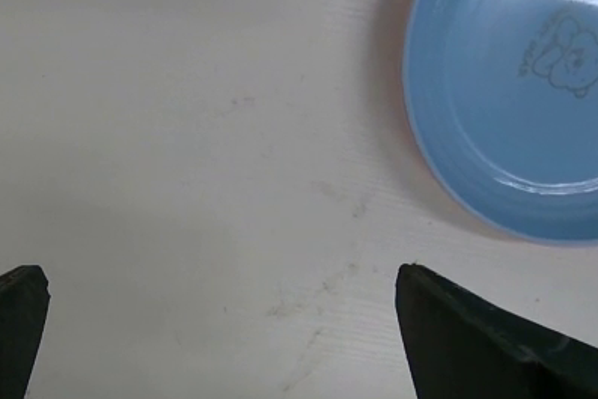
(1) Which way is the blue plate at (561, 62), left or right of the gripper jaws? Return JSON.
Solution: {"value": "right"}
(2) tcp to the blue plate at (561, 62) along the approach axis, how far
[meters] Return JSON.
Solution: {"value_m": 0.177}
